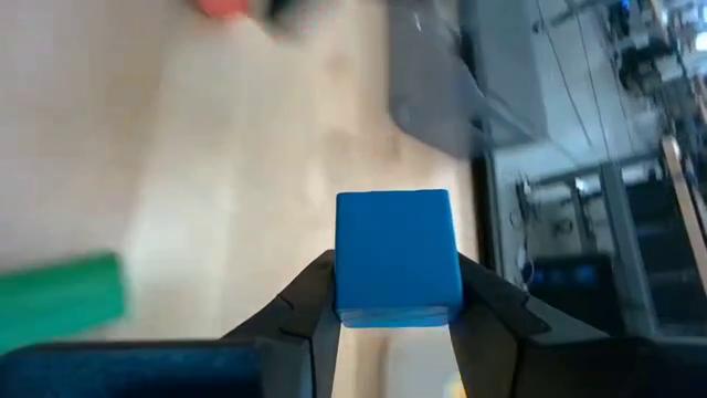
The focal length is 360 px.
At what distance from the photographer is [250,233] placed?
0.207 meters

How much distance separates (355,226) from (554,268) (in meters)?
2.391

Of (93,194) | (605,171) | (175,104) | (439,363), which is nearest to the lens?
(93,194)

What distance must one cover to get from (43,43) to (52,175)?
0.062m

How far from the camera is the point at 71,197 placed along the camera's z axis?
0.508 feet

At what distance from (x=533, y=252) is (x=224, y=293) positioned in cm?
244.6

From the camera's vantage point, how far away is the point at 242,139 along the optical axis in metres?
0.217

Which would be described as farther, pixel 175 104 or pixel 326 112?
pixel 326 112

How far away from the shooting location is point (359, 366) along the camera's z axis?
238 millimetres

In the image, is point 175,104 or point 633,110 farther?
point 633,110

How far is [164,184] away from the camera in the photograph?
0.596ft

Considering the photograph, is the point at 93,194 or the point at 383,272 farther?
the point at 93,194

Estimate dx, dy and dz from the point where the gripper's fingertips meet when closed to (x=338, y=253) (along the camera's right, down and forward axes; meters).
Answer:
(-0.015, -0.006, -0.023)

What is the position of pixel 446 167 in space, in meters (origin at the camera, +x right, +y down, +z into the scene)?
(0.091, -0.033, 0.360)

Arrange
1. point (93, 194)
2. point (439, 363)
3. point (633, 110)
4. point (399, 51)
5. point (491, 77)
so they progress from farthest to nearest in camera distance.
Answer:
point (633, 110)
point (491, 77)
point (399, 51)
point (439, 363)
point (93, 194)

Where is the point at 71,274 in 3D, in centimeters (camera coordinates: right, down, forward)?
(-10.5, 2.7, 13.1)

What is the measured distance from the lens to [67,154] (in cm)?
15.7

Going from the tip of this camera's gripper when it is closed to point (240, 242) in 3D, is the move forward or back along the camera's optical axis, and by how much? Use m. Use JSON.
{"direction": "forward", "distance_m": 0.092}

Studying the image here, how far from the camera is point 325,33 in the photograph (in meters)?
0.286

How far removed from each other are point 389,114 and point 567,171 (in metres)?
2.645

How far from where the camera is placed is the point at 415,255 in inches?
3.33

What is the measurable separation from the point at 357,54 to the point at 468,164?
17.2 cm

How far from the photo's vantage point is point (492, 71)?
1.332 feet

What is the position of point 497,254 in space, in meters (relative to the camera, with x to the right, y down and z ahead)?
(0.140, 0.054, 0.353)

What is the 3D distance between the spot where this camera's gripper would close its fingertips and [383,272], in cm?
2.6

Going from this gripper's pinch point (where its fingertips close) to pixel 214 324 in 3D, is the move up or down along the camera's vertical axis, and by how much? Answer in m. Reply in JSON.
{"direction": "down", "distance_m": 0.045}

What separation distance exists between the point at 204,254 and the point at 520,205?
2.459 metres
